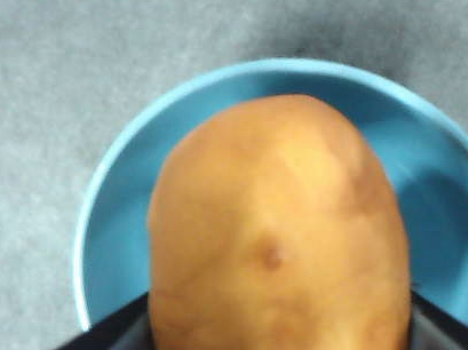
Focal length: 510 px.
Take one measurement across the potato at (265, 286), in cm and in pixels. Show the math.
Real span ≈ 5.4 cm
Edge pixels: (151, 290), (409, 282)
Span in pixels = √((409 − 151)² + (290 − 282)²) = 258 px
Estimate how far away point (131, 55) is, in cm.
19.1
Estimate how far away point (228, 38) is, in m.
0.183
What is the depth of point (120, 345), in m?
0.100
